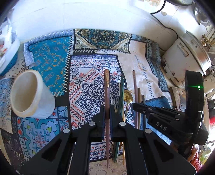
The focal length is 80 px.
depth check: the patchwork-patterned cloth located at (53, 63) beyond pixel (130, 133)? Yes
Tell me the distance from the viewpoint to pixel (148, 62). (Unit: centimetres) About 35.5 centimetres
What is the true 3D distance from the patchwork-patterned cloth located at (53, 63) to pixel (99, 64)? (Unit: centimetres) About 15.8 centimetres
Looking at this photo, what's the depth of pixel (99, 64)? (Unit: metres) About 0.269 metres
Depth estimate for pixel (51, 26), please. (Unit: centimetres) About 20.0 centimetres
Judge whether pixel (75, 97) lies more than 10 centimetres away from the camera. Yes
